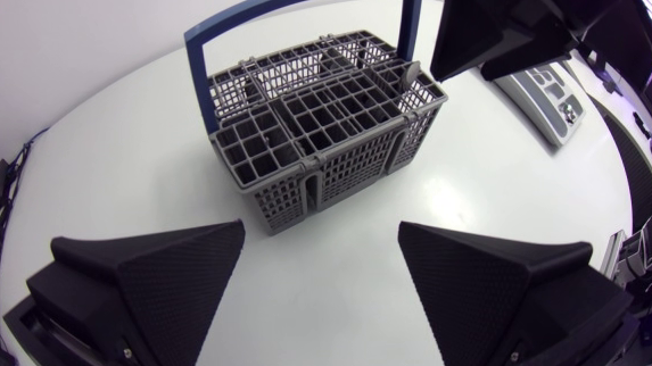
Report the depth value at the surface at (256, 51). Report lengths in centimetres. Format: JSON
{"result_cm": 44.7}
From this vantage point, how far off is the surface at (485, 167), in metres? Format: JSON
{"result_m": 0.334}
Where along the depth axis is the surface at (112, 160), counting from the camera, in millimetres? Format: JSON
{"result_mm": 317}
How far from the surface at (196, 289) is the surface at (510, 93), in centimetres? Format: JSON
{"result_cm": 58.3}
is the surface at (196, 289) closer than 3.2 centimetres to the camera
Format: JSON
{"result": false}
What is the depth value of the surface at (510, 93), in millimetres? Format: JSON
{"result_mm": 410}
